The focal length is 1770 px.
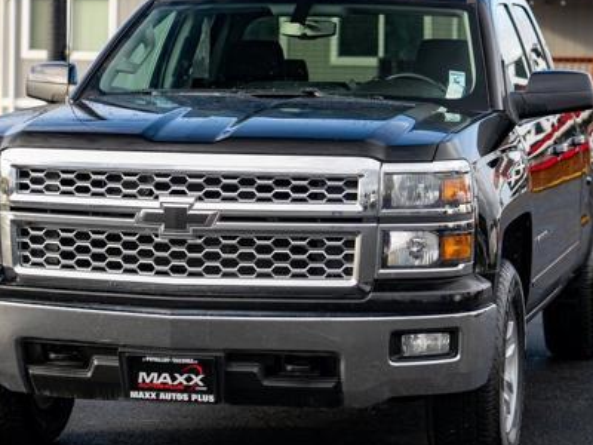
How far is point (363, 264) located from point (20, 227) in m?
1.24

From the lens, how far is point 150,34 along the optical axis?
788cm

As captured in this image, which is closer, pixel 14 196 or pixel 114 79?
pixel 14 196

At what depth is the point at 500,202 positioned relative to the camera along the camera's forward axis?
21.6ft

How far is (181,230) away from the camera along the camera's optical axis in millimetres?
6016

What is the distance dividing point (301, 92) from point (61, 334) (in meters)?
1.68

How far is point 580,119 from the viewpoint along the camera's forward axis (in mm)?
9338

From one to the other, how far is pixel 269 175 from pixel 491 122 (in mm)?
1232

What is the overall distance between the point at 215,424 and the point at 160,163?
6.56ft

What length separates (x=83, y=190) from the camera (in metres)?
6.17

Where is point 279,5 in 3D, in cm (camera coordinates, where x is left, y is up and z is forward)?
(8, 97, 793)

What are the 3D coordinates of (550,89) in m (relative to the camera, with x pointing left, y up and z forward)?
(-1.06, 0.55, 7.36)

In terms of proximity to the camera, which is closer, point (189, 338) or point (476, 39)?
point (189, 338)

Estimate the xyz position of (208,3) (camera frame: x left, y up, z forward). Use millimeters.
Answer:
(398, 987, 7988)

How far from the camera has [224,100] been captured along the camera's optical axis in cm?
696

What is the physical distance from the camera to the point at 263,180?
5.98 meters

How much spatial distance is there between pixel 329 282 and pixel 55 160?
3.47 feet

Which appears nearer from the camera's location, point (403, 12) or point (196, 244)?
point (196, 244)

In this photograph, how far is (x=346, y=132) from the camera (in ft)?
20.0

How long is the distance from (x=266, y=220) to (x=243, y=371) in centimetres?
52

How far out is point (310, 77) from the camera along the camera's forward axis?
757cm
